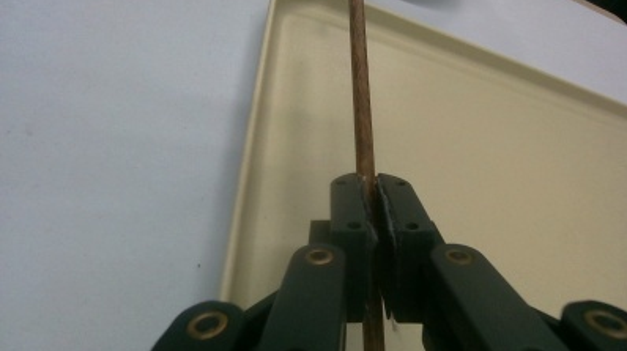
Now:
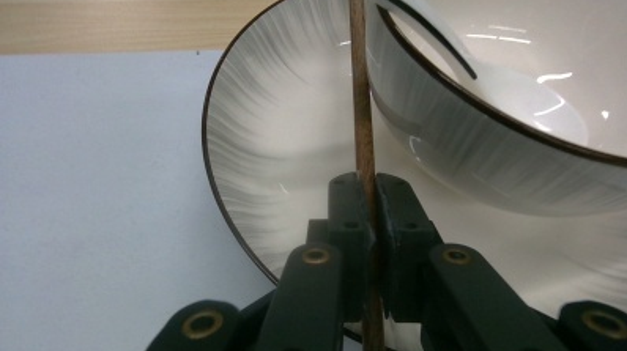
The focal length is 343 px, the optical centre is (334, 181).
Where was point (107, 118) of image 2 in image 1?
out of view
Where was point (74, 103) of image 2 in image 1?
out of view
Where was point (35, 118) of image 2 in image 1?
out of view
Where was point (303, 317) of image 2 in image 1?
on the gripper
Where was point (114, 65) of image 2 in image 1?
out of view
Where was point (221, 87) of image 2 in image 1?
out of view
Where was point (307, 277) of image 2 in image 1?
on the gripper
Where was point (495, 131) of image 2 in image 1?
out of view
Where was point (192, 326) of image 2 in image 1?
on the gripper
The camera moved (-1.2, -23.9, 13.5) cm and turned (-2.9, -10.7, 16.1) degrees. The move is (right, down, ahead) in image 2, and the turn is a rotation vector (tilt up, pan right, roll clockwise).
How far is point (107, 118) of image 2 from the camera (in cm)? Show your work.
Same point in image 1: out of view, so can't triangulate
Depth by eye ~ 15.4 cm
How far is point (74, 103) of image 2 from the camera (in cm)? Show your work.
Same point in image 1: out of view, so can't triangulate
Depth by eye ~ 15.7 cm
